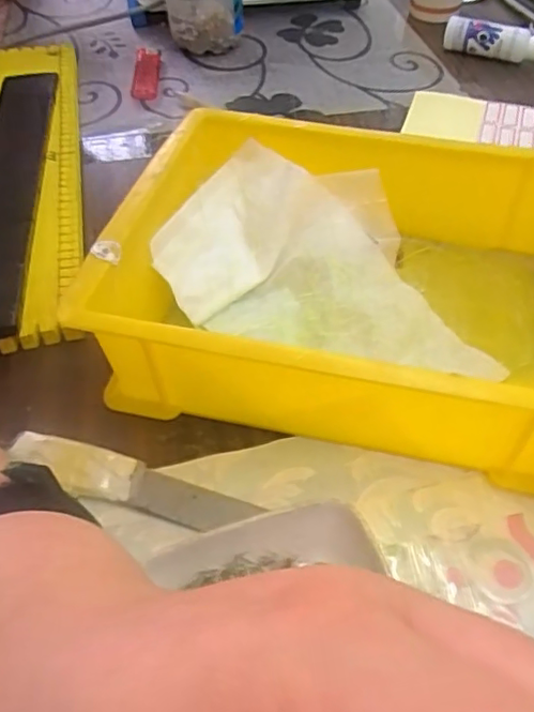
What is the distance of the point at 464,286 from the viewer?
0.354m

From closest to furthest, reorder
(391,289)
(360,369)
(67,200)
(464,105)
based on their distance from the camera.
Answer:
(360,369), (391,289), (67,200), (464,105)

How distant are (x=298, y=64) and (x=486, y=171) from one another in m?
0.281

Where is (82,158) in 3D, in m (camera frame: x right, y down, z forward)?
(-0.139, -0.149, 0.459)

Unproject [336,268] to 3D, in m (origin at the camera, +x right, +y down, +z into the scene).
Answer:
(0.038, -0.049, 0.333)

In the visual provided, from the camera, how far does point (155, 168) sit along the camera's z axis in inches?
12.76

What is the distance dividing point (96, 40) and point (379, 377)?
0.496 meters

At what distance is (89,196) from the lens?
46.3cm

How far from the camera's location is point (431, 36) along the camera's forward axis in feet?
1.941

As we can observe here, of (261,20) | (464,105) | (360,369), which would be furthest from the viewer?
(261,20)

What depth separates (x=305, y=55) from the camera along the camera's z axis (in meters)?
0.552

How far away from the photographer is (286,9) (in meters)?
0.595

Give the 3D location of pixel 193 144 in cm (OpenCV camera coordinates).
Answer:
(-4.3, -12.4, 35.0)

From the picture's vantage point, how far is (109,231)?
0.295 metres

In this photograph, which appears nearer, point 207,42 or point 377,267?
point 377,267

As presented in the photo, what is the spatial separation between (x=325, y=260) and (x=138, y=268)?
0.331ft

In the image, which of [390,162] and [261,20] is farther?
[261,20]

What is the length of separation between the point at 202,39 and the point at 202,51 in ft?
0.041

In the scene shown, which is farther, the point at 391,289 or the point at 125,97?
the point at 125,97

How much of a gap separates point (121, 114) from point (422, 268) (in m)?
0.289

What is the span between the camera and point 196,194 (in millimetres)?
348

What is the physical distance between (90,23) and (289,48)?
195 millimetres

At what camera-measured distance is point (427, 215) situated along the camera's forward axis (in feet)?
1.212
